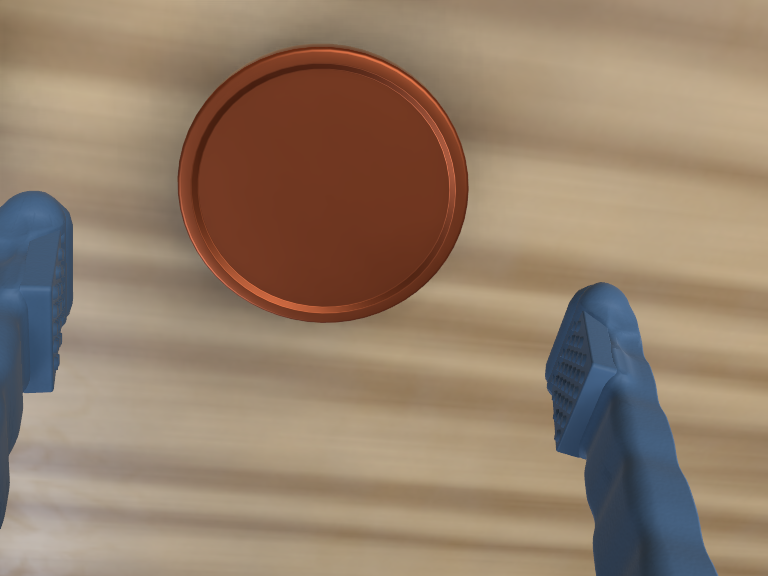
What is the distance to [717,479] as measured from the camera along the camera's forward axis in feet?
1.297

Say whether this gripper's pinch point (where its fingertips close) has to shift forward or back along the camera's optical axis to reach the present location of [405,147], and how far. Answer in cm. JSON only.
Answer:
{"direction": "forward", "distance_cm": 6.0}

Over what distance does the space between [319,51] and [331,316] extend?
100 mm

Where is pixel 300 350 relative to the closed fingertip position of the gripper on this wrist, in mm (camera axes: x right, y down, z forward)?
(-27, 30, 157)

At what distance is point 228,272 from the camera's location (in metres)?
0.253

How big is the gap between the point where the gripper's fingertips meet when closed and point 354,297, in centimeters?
8.7

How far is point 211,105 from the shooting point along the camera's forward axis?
223mm

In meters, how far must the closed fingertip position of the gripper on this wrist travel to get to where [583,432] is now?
0.072

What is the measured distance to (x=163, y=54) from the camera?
264 mm

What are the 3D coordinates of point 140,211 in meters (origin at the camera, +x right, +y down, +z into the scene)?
(-0.106, -0.033, 0.293)

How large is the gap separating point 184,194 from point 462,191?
99mm

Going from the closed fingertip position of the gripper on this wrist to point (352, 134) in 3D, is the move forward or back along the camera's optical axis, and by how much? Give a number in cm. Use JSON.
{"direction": "forward", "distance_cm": 5.7}

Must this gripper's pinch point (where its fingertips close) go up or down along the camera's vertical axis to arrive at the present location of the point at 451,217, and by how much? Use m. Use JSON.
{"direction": "up", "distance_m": 0.027}

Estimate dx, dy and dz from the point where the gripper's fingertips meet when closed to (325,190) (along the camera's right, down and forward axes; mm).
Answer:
(-7, -36, 66)

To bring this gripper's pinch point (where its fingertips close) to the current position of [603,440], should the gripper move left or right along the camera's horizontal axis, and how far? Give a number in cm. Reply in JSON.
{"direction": "right", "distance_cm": 5.9}

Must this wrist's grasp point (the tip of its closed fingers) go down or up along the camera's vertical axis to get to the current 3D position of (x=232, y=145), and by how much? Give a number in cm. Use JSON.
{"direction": "up", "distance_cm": 5.0}

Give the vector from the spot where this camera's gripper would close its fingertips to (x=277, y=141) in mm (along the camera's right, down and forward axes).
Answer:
(-22, -52, 56)

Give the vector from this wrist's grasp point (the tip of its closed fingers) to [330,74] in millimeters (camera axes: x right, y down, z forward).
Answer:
(-3, -72, 47)

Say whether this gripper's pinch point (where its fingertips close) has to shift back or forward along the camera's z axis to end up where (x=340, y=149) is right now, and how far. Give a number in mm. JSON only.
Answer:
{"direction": "forward", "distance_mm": 59}

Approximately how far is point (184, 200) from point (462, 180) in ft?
0.326
